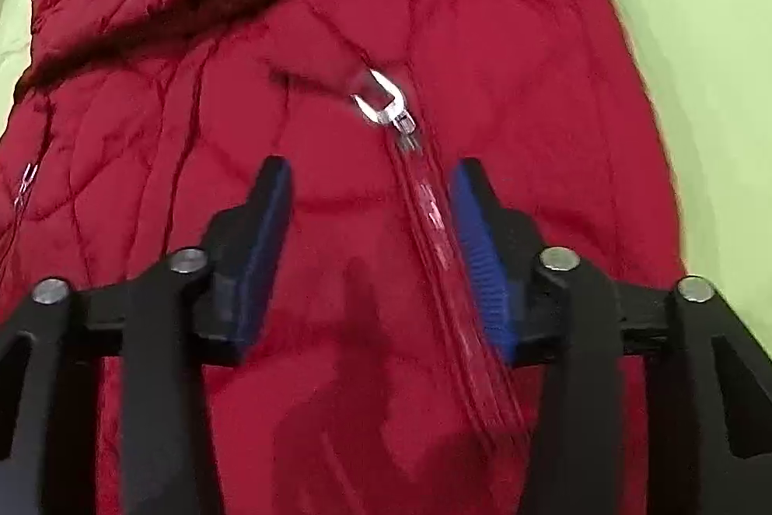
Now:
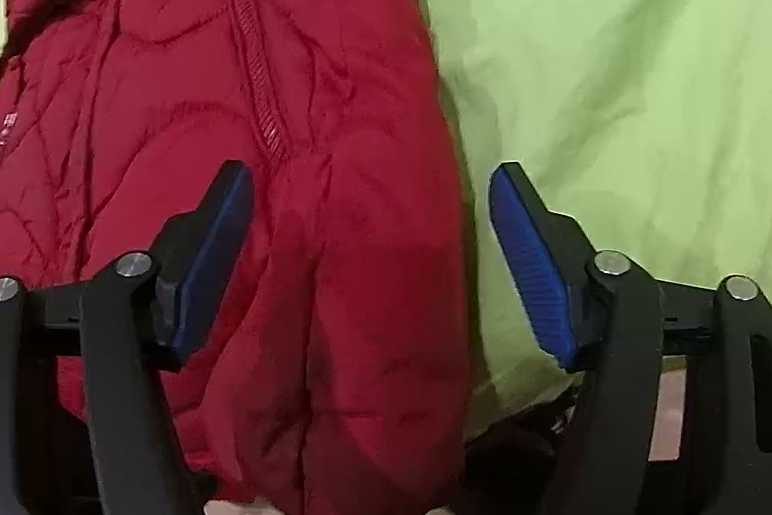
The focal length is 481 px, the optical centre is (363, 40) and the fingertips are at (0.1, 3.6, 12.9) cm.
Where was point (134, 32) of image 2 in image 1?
[226, 152]
